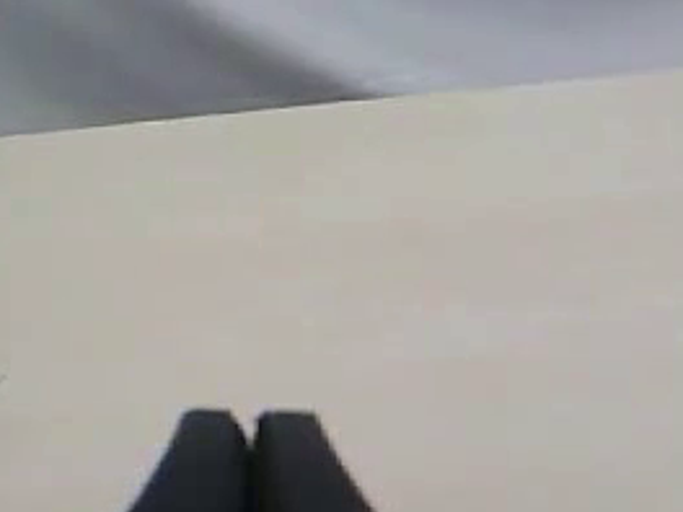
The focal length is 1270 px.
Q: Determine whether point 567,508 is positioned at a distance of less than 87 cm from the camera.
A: Yes.
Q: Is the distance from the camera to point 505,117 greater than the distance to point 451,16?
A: No.
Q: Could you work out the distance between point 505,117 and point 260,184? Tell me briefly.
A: ~14.2 cm
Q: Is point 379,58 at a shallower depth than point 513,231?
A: No.
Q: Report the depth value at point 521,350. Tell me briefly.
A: About 50.1 cm from the camera.
